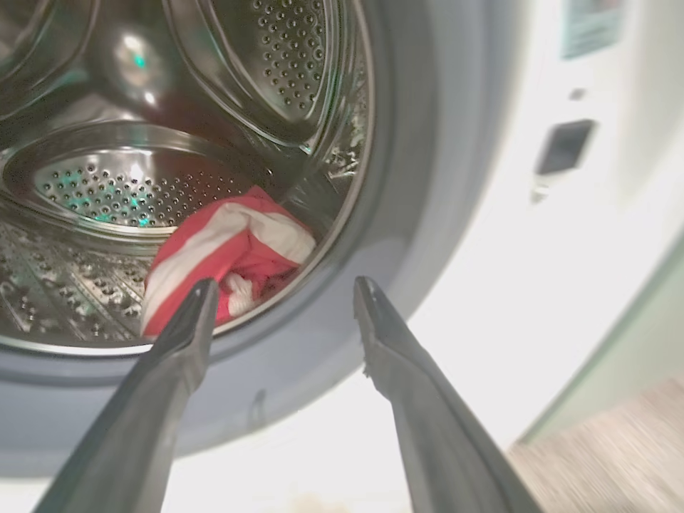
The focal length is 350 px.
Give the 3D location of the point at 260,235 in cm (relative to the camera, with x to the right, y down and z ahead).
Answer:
(-7.8, -2.0, 33.0)

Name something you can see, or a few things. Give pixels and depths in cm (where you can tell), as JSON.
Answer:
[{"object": "clothes", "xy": [226, 241], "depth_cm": 32.3}, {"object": "grey gasket", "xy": [405, 179], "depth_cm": 14.6}, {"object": "steel drum", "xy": [127, 184]}]

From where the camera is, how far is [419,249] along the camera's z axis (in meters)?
0.156

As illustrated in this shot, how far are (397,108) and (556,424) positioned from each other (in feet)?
1.285

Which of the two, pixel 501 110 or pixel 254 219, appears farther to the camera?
pixel 254 219

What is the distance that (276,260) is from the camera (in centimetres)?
31.9

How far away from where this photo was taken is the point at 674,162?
0.147m

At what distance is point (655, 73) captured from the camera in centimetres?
13.0

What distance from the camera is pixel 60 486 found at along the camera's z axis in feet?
0.156

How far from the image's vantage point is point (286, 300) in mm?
258

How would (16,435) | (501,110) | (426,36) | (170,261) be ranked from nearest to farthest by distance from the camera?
(426,36), (501,110), (16,435), (170,261)

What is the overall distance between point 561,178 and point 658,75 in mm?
46

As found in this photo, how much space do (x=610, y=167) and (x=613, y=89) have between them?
35mm

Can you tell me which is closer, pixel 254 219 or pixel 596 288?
pixel 596 288

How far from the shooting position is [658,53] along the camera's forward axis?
12.5 centimetres

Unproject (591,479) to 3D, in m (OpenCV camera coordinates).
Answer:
(0.344, 0.308, 0.514)

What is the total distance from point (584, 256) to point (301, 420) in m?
0.186

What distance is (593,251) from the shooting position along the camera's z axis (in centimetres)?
18.0
